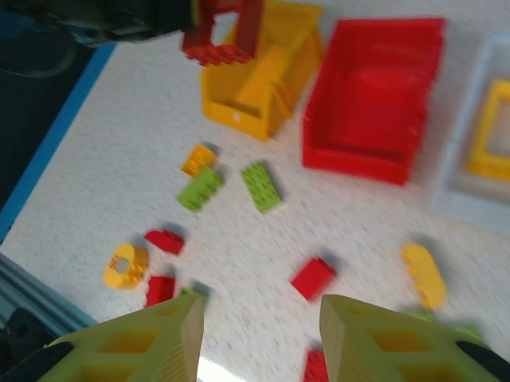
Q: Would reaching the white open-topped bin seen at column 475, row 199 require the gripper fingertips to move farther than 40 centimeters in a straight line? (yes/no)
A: no
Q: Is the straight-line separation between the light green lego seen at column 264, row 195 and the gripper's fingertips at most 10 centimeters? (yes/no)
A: no
